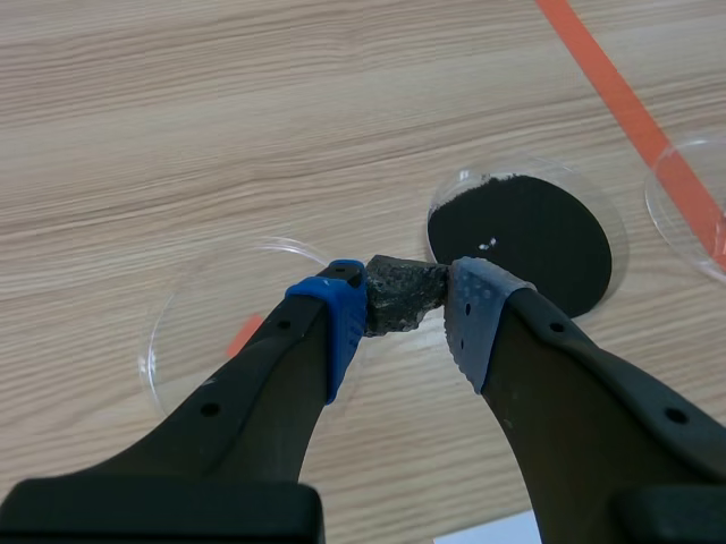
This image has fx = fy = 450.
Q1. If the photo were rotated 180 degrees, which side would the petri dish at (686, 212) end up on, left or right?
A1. Left.

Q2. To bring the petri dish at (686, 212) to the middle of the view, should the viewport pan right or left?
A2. Right.

